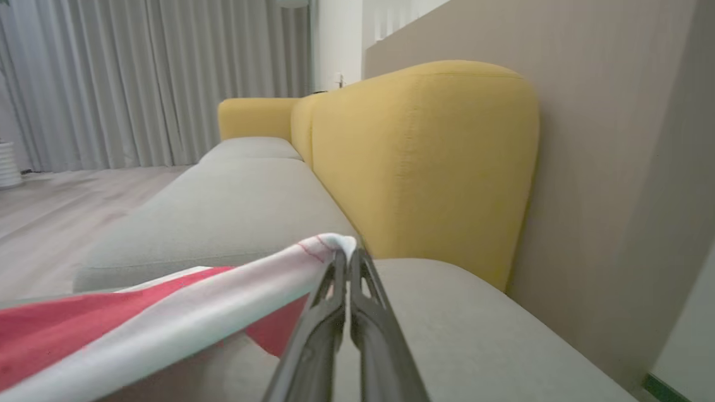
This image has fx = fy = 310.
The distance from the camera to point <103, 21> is 289 cm.
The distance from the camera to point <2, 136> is 264 cm.
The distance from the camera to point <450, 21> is 96 cm.
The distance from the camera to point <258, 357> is 26 cm.
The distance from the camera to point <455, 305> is 37 cm.
